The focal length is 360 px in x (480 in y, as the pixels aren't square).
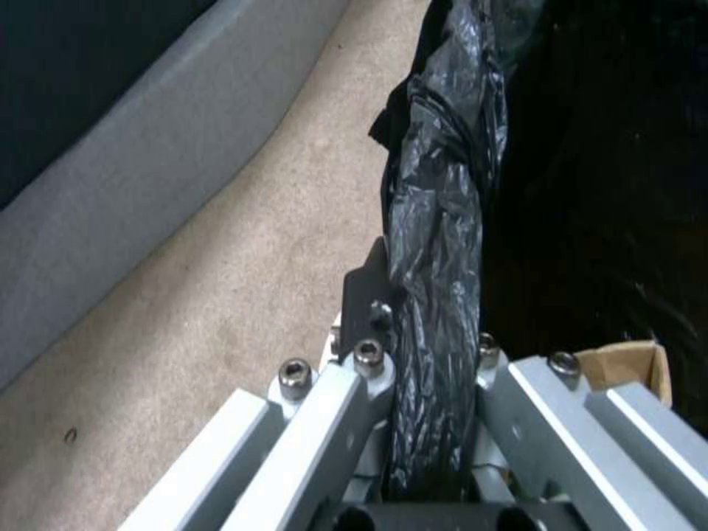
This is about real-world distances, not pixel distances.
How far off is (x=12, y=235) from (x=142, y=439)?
240mm

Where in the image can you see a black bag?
[442,184]

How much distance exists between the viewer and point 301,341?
449mm

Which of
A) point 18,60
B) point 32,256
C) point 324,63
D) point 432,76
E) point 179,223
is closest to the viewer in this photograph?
point 432,76

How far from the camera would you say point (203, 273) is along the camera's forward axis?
53.1 cm

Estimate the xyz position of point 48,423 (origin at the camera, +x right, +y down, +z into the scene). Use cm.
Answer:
(-41.1, 15.8, 47.3)

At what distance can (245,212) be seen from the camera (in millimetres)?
574

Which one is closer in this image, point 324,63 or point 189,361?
point 189,361

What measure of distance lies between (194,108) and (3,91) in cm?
20.6

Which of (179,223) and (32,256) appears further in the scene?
(179,223)

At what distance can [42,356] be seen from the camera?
1.715 feet

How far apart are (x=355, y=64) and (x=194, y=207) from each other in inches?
14.56

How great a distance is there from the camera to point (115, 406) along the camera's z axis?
1.511 feet

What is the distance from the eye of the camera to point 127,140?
18.41 inches

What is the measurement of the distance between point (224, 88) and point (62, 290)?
31.8cm

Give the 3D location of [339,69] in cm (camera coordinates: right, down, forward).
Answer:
(-2.6, -29.6, 70.8)

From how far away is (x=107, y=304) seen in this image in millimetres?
544

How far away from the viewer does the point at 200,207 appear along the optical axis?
0.599 metres
